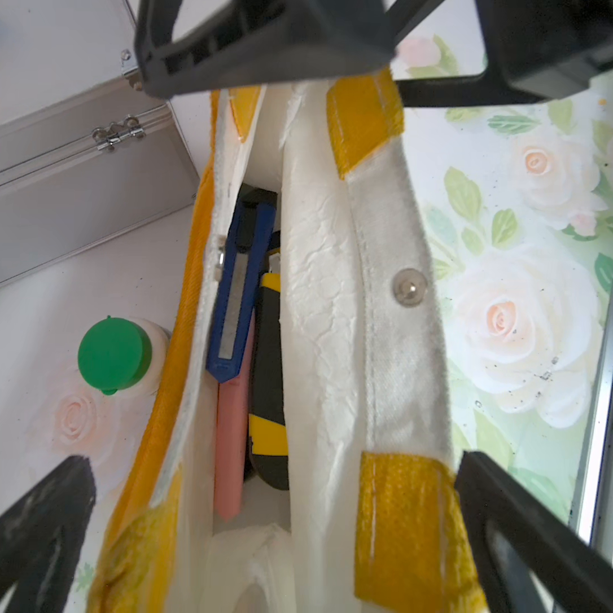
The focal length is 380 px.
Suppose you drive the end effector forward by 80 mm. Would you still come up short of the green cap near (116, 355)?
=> Yes.
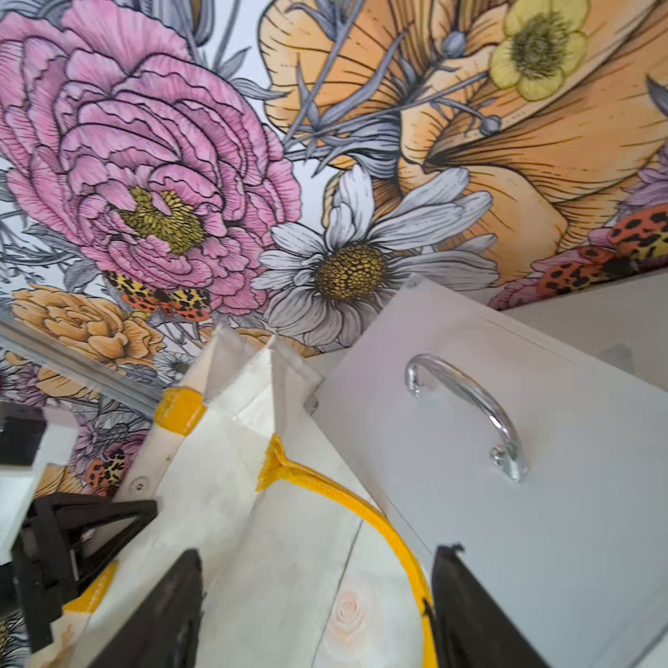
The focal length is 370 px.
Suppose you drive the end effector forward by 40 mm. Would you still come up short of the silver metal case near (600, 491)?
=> Yes.
